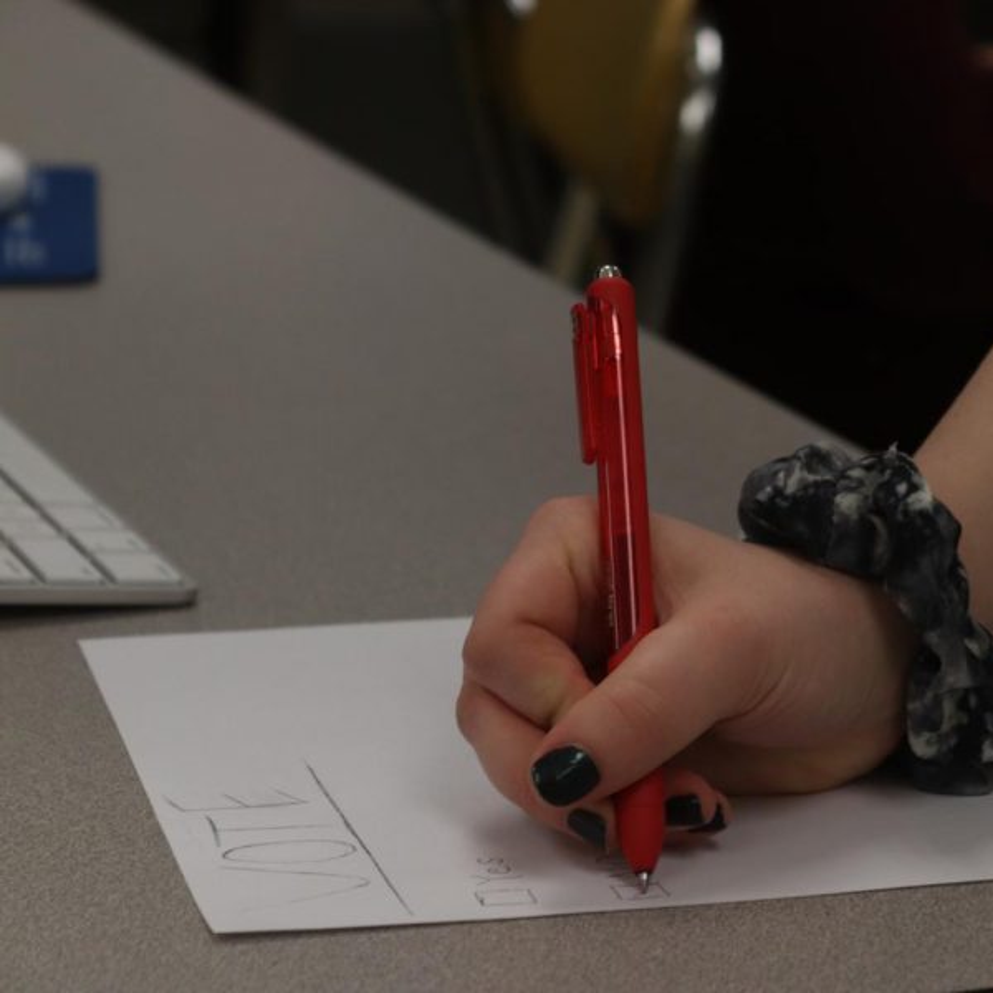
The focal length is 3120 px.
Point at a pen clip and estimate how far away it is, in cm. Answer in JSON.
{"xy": [586, 379], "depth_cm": 67.7}
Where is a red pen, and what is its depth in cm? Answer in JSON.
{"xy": [619, 513], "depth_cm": 66.3}
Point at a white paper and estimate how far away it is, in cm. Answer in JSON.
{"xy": [441, 843], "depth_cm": 65.7}
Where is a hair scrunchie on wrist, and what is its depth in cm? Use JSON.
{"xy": [922, 590], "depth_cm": 68.1}
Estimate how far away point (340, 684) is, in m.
0.73
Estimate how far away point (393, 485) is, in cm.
86.8
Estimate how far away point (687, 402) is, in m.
0.95
